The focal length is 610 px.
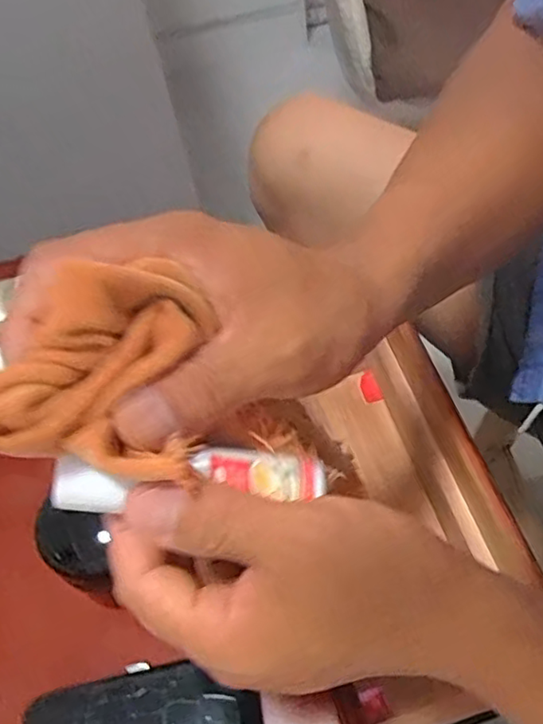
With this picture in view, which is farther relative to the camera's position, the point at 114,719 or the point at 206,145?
the point at 206,145

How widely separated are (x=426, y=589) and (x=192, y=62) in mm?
1694

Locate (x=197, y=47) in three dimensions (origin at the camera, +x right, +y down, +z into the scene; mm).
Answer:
(-160, -735, 1674)

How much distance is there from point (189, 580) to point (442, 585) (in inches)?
3.42

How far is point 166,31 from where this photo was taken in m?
1.572

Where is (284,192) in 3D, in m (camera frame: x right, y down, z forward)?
(0.017, -0.143, 0.583)

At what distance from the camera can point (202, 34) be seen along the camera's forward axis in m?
1.663

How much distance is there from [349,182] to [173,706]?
45.6 centimetres

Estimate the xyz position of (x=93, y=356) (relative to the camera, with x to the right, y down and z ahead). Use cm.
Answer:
(-5.3, 0.1, 20.1)

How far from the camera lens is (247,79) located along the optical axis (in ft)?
5.763

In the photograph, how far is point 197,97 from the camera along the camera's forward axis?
171.7 centimetres

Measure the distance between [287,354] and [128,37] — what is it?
1.500m

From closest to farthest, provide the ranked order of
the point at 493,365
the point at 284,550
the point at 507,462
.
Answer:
the point at 284,550
the point at 493,365
the point at 507,462

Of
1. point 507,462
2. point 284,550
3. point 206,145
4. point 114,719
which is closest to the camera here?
point 284,550

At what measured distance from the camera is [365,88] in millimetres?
880

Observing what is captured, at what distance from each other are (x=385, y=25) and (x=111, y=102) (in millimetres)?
903

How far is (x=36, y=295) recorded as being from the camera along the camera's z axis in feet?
0.685

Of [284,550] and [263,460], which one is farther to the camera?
[263,460]

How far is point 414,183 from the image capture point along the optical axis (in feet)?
0.985

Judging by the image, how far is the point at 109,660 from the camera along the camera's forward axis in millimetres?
314

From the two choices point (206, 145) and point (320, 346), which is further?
point (206, 145)

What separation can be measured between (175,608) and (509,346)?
0.409 metres
